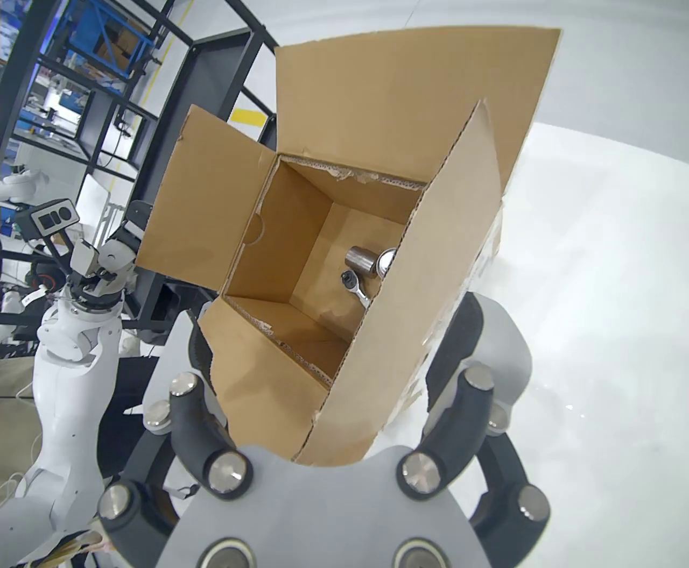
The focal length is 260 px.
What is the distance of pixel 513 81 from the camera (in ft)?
0.60

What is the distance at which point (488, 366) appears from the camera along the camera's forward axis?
74 millimetres

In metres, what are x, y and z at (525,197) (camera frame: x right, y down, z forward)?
(0.257, -0.123, 0.343)

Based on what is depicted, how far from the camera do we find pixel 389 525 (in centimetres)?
5.0

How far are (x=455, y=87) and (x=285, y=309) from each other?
390 mm

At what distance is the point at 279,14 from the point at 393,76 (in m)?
2.55

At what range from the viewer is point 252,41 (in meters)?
0.56

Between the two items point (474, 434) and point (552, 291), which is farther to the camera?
point (552, 291)

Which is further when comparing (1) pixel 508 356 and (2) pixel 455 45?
(2) pixel 455 45

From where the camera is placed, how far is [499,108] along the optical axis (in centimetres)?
19.4

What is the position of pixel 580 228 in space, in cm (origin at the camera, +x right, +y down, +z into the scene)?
(30.3, -7.4, 30.7)

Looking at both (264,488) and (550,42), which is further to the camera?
(550,42)

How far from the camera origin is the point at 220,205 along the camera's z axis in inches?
14.33

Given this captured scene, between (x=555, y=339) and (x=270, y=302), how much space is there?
43.2 centimetres

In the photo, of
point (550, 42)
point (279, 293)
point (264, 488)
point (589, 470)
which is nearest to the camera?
point (264, 488)

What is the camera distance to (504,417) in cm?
7.4

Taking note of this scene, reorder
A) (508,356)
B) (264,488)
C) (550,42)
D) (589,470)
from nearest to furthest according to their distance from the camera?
(264,488), (508,356), (550,42), (589,470)

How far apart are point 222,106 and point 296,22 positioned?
1.83 meters

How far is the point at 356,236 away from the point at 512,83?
30.2 centimetres

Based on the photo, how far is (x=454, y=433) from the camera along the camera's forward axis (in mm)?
62

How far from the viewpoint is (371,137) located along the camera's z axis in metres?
0.27

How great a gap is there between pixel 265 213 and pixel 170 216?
12.6 centimetres

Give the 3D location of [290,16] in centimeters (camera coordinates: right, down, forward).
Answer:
(-34.4, -199.9, 175.6)
